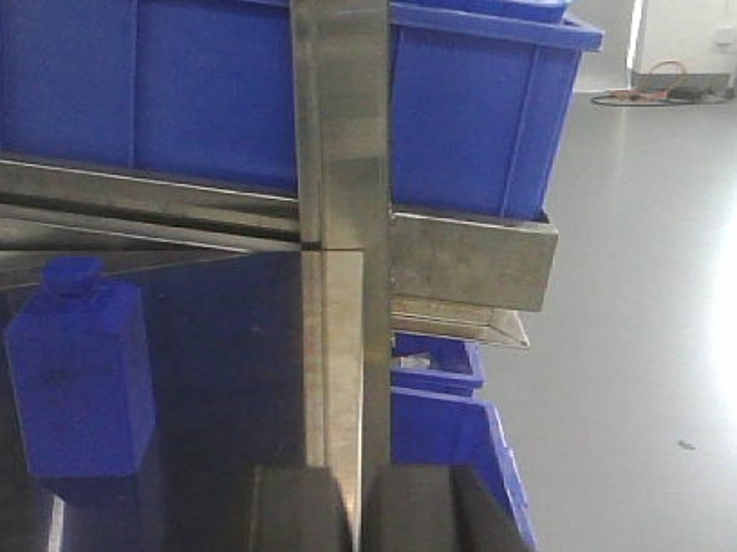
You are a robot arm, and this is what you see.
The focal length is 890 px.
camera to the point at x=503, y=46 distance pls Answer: 65.1 cm, roughly.
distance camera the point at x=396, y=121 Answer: 67.1 cm.
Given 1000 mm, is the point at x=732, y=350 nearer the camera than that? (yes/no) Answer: no
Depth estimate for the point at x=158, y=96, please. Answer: Its depth is about 66.6 cm.
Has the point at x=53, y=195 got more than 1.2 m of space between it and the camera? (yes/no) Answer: no
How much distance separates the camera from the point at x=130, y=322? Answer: The depth is 36.8 cm.
